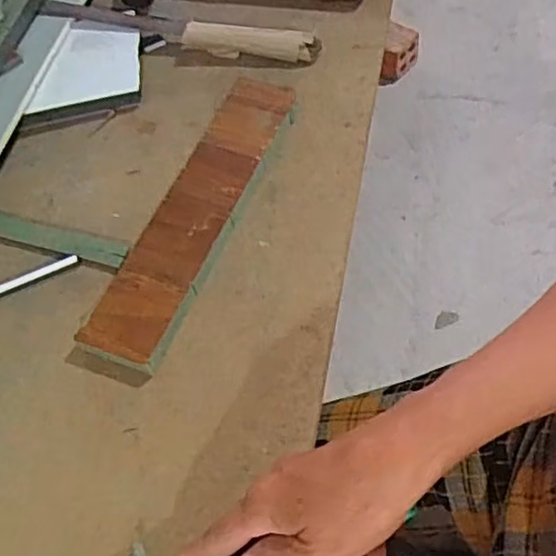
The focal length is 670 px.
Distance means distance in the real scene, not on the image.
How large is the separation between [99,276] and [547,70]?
106.5 cm

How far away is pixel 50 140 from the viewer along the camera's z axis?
23.41 inches

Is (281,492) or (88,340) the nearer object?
(281,492)

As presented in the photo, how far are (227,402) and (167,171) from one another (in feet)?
0.699

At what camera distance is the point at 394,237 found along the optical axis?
1.133 metres

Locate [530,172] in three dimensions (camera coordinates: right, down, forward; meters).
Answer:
(0.459, -0.192, 1.162)

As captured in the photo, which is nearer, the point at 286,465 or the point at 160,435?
the point at 286,465

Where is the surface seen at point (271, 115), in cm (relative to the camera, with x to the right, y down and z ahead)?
(-0.4, -13.7, 55.9)

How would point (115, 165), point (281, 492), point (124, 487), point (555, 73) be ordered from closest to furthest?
point (281, 492), point (124, 487), point (115, 165), point (555, 73)

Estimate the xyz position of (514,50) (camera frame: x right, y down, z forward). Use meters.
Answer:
(0.478, -0.461, 1.293)

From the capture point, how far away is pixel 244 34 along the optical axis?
609 millimetres

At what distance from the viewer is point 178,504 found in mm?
439

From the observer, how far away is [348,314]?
1075 mm

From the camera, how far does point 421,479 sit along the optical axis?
31.7cm

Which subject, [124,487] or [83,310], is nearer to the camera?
[124,487]

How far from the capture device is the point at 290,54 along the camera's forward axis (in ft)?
1.976

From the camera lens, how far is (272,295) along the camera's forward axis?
0.503 m

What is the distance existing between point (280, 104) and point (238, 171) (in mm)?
75

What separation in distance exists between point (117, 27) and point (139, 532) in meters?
0.439

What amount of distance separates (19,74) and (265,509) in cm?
44.5

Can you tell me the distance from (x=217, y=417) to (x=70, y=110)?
30.8 cm

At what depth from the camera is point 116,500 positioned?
1.472ft

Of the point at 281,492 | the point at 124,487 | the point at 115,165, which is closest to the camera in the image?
the point at 281,492
